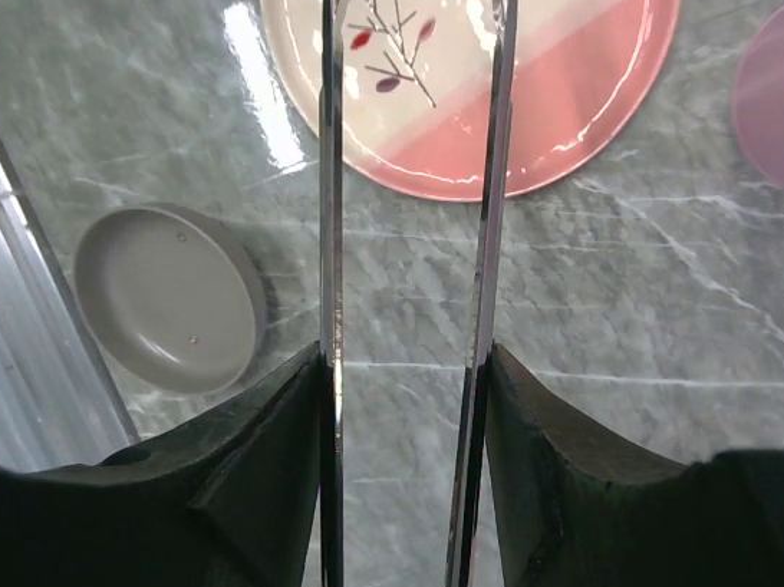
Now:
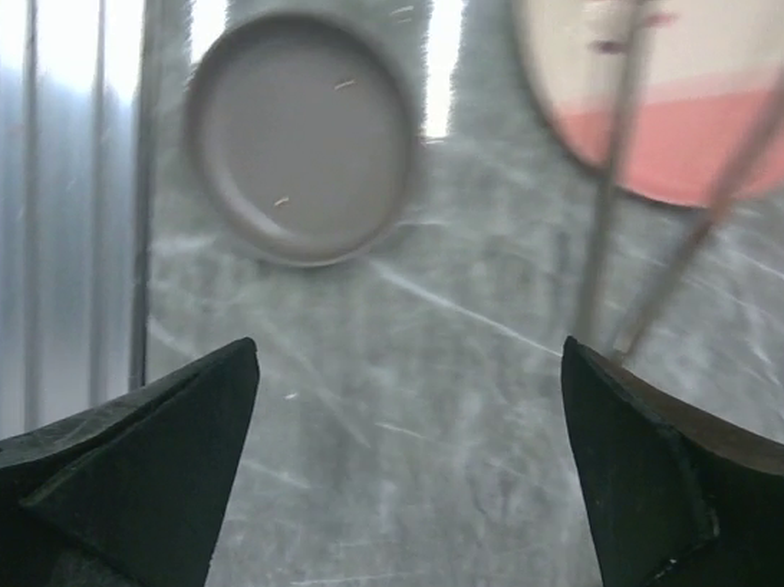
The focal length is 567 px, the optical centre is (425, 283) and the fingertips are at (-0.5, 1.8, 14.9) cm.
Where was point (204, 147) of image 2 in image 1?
[121, 326]
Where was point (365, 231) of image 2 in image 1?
[253, 340]
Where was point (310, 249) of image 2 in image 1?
[228, 369]
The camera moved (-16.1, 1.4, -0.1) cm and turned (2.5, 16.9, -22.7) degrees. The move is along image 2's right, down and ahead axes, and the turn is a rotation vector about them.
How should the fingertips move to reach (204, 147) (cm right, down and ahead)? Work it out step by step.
In image 1: (121, 326)
Lens distortion: small
With the camera's turn undone = (121, 326) rotated by (-2.5, -16.9, 22.7) degrees = (-135, 175)
Parallax in x = -135 - 204 = -339 px
Pixels from centre = -135 - 425 = -560 px
Depth = (focal length · move right - pixels from centre · move ahead) / parallax = (567 · (-16.1) - (-560) · (-0.1)) / (-339) = (-9128.7 - 56) / (-339) = -9184.7 / (-339) = 27.1 cm
Right of the camera ≈ -10.7 cm
Down from the camera ≈ -6.6 cm
Offset = (right, down, depth) - fingertips = (-10.7, -6.6, 27.1) - (-0.5, 1.8, 14.9) = (-10.2, -8.4, 12.2) cm
Would the fingertips close on that exact spot? no
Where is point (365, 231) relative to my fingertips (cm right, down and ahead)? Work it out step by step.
In image 1: (253, 340)
Lens distortion: small
With the camera's turn undone = (253, 340) rotated by (-2.5, -16.9, 22.7) degrees = (33, 257)
Parallax in x = 33 - 365 = -332 px
Pixels from centre = 33 - 425 = -392 px
Depth = (focal length · move right - pixels from centre · move ahead) / parallax = (567 · (-16.1) - (-392) · (-0.1)) / (-332) = (-9128.7 - 39.2) / (-332) = -9167.9 / (-332) = 27.6 cm
Right of the camera = (x - centre x) · depth / focal length = (365 - 425) · 27.6 / 567 = -2.9 cm
Down from the camera = (y - centre y) · depth / focal length = (231 - 283) · 27.6 / 567 = -2.5 cm
Offset = (right, down, depth) - fingertips = (-2.9, -2.5, 27.6) - (-0.5, 1.8, 14.9) = (-2.4, -4.3, 12.7) cm
Would the fingertips close on that exact spot? no
